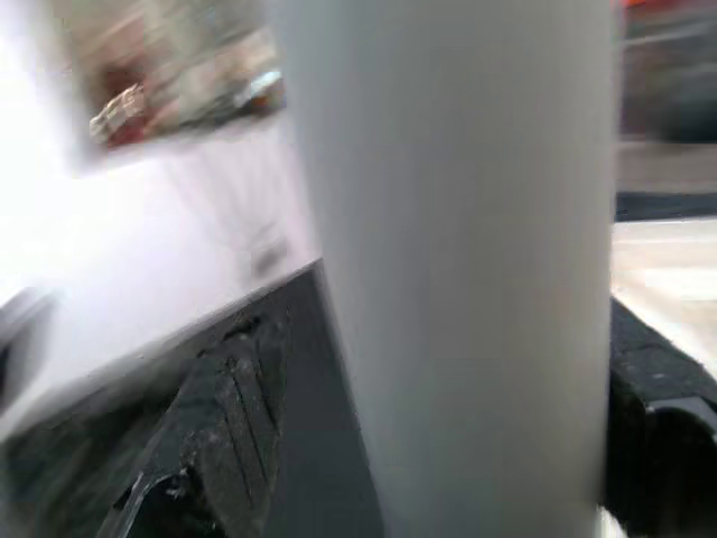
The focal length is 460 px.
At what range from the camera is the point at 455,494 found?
0.059 metres

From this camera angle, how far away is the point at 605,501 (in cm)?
6.6

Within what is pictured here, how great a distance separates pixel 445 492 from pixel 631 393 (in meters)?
0.027

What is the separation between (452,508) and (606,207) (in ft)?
0.143

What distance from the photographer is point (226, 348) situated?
80 mm

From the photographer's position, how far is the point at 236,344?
80 millimetres

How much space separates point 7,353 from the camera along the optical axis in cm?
20.2

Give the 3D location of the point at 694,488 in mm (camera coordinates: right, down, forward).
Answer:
(40, 27, 54)

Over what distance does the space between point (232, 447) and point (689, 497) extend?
5.9 centimetres

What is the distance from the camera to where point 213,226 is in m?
0.809

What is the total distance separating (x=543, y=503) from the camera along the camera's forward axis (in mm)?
58

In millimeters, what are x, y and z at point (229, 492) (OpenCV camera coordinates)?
(-18, 32, 63)

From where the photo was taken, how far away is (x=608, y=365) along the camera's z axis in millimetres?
58

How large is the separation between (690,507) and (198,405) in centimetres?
6.6

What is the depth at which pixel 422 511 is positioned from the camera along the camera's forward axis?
0.211 ft

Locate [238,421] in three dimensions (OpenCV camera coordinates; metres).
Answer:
(-0.018, 0.024, 0.068)
